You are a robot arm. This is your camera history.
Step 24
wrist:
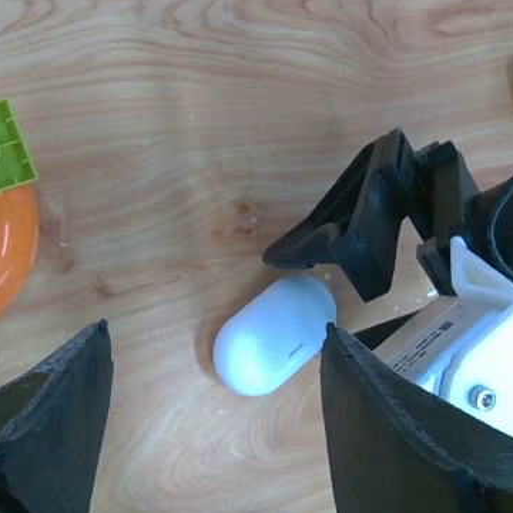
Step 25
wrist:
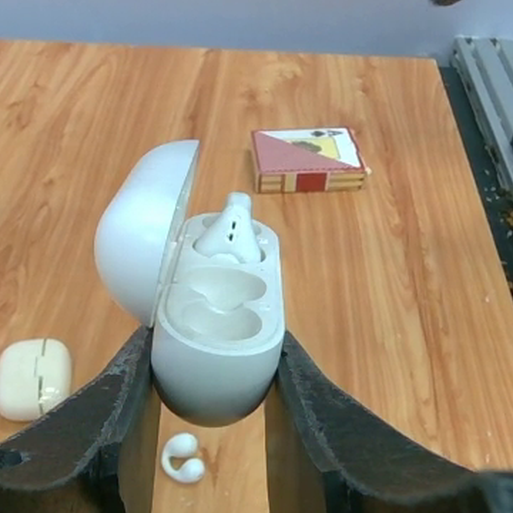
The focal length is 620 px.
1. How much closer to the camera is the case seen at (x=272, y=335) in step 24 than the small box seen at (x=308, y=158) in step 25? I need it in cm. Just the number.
24.6
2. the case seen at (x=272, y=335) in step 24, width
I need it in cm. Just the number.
3.8
